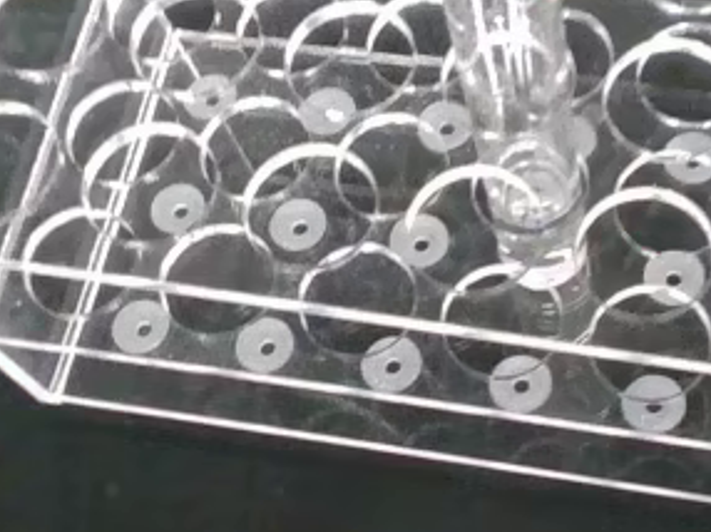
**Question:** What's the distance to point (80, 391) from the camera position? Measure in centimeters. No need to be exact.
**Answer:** I'd say 29 cm.

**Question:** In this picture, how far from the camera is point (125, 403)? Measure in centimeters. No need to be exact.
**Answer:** 28 cm.

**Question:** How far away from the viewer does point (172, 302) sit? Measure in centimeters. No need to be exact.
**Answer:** Depth: 29 cm.

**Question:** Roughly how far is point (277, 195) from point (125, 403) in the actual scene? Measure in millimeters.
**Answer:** approx 48 mm

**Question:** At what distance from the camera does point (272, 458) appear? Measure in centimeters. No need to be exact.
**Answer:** That's 28 cm.

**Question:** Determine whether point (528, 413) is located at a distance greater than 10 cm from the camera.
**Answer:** yes

